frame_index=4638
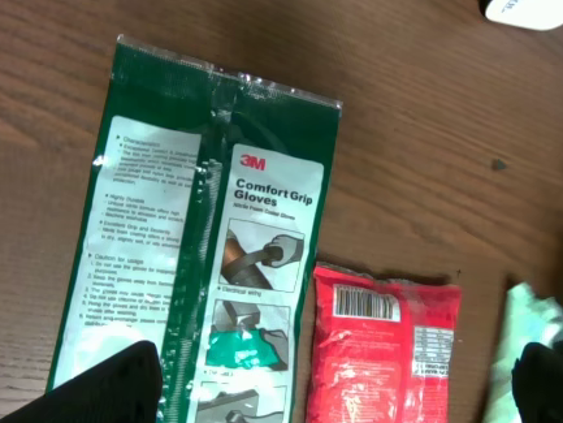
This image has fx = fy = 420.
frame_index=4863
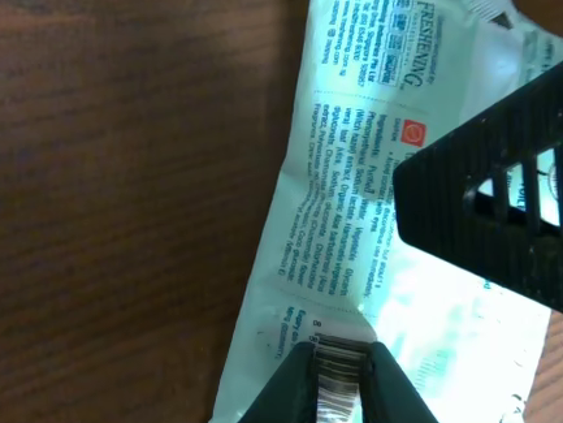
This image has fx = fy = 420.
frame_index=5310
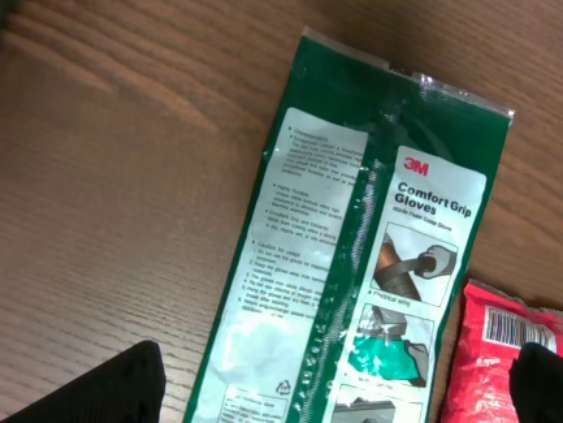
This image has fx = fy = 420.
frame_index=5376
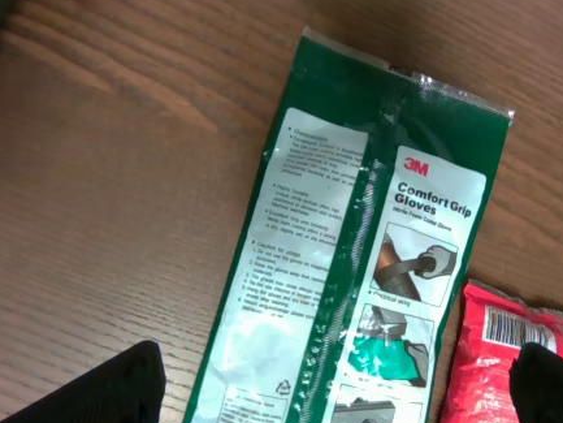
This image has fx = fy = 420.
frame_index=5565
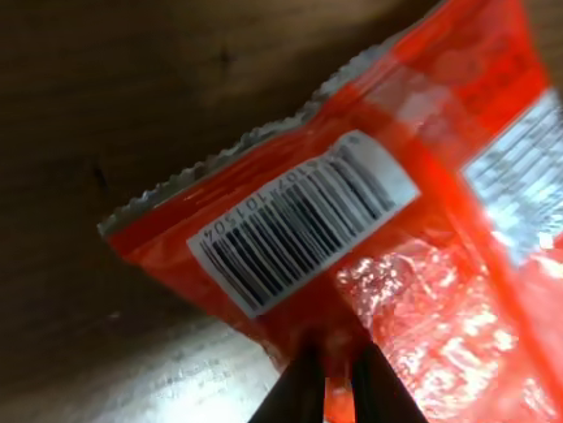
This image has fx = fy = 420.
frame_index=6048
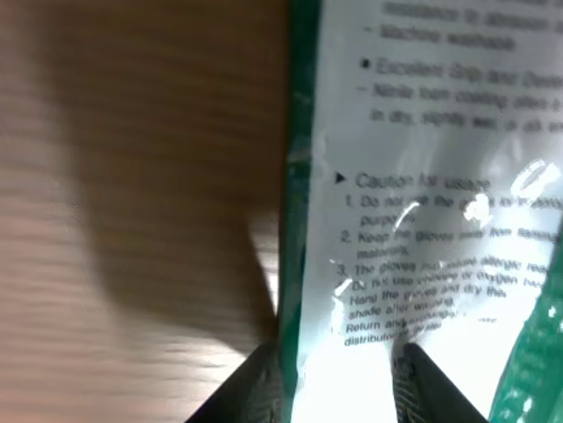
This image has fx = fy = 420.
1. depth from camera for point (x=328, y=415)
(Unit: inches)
4.0
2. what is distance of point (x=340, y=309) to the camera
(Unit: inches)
3.5
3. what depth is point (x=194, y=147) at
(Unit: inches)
3.1
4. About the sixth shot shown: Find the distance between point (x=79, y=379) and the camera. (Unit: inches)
3.9
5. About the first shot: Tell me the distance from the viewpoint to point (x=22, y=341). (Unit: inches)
9.4
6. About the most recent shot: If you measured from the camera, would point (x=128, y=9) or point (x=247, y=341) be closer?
point (x=128, y=9)
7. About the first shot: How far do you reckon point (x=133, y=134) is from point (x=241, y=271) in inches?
3.9
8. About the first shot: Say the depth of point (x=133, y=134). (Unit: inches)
10.0
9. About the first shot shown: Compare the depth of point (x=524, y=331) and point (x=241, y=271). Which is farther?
point (x=524, y=331)
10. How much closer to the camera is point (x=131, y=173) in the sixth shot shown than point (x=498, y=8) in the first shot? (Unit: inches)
9.9
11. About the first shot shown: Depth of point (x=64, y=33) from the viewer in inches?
10.3
